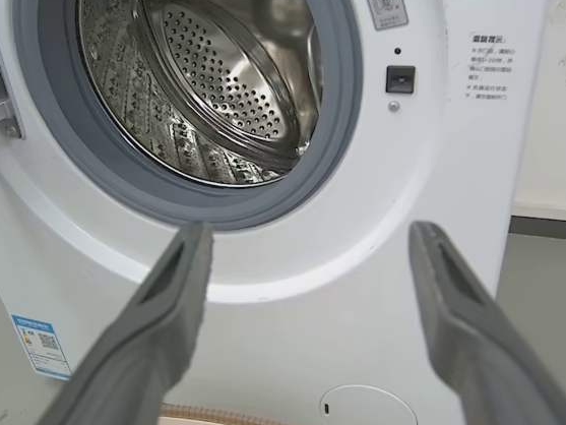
Using depth, how far is pixel x=291, y=185 from pixel x=564, y=202? A rough figure will do. Tell me briefly. distance from pixel x=291, y=185 to pixel x=564, y=202 is roughly 756 mm
What distance separates pixel x=564, y=202 from the camera? A rough figure will do. Tell me briefly. Relative to the camera, pixel x=564, y=202 sits at a depth of 988 mm.
is the camera less than 200 mm away from pixel x=151, y=350
(yes/no) Yes
Seen from the camera, which is farther off, pixel x=18, y=149 or pixel x=211, y=80? Tell me briefly. Comparing pixel x=18, y=149 with pixel x=211, y=80, the object at greater depth is pixel x=211, y=80.
Find the distance between pixel x=211, y=80 and pixel x=232, y=304. A rough figure will do. Tell me briefly. A string stretched from pixel x=211, y=80 to pixel x=232, y=304 would measure 448 mm.
distance camera pixel x=30, y=58
A rough figure will do. Tell me briefly. The depth of pixel x=30, y=58 is 505 mm.
